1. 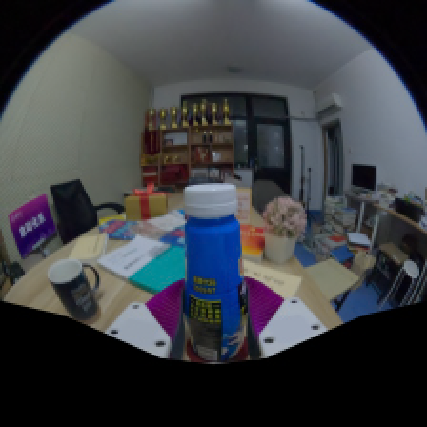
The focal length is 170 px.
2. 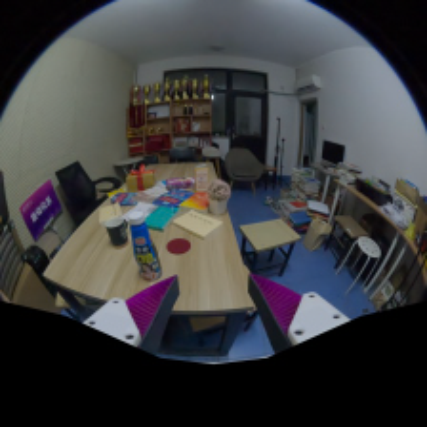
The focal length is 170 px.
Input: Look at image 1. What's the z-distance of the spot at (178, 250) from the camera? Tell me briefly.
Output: I'd estimate 1.5ft.
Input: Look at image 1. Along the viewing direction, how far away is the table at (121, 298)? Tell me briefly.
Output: It's 0.9ft away.
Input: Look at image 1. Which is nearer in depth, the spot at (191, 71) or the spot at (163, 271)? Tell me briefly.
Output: The spot at (163, 271) is the nearer one.
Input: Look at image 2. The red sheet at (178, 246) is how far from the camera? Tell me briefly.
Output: 2.0ft from the camera.
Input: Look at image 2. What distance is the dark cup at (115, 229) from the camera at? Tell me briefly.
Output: 1.8ft from the camera.
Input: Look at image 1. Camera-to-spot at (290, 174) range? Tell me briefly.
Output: 10.8ft or so.
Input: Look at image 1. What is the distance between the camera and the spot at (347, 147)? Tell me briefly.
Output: I'd say 6.7ft.
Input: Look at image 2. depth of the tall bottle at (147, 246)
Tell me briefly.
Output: Around 1.4ft.
